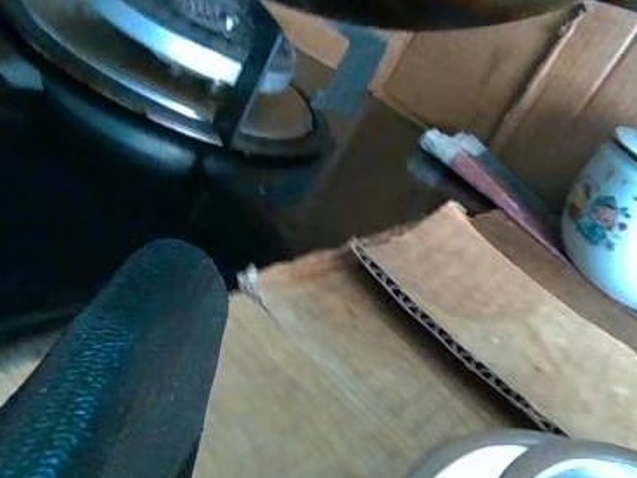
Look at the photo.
i need the depth for the surface at (322, 400)
Answer in millimeters.
Answer: ~204 millimeters
Which of the surface at (499, 445) and the surface at (102, 350) is the camera farther from?
Answer: the surface at (499, 445)
Which has more distance from the camera: the surface at (386, 470) or the surface at (115, 357)?
Answer: the surface at (386, 470)
Depth of the surface at (513, 238) from the viewer (millimeters)?
Answer: ~441 millimeters
i need the depth for the surface at (478, 160)
Answer in millimeters.
Answer: ~527 millimeters
